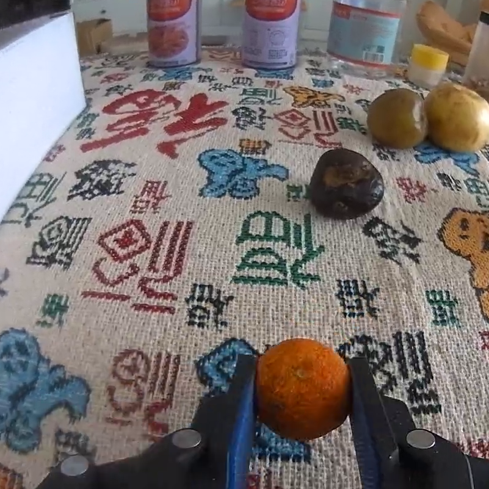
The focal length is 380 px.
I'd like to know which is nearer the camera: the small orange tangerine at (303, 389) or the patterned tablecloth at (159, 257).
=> the small orange tangerine
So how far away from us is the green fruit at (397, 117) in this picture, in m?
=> about 0.250 metres
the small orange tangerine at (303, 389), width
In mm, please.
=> about 26 millimetres
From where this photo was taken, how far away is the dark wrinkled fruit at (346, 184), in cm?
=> about 19.5 centimetres
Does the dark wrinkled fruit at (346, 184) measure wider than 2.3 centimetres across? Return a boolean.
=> true
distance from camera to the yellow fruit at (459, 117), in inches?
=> about 10.0 inches
